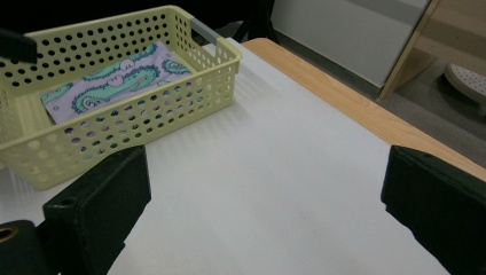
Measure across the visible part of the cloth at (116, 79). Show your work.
True size ~ 18.6 cm
Edge pixels: (45, 106), (175, 58)
Apparent size = sqrt((175 - 45)**2 + (106 - 58)**2) = 139 px
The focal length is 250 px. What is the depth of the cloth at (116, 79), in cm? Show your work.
Depth = focal length * true size / apparent size = 250 * 18.6 / 139 = 33.5 cm
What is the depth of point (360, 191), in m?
0.290
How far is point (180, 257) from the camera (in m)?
0.235
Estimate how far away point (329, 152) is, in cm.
32.8
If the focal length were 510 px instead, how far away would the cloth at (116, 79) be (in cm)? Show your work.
Depth = focal length * true size / apparent size = 510 * 18.6 / 139 = 68.2 cm
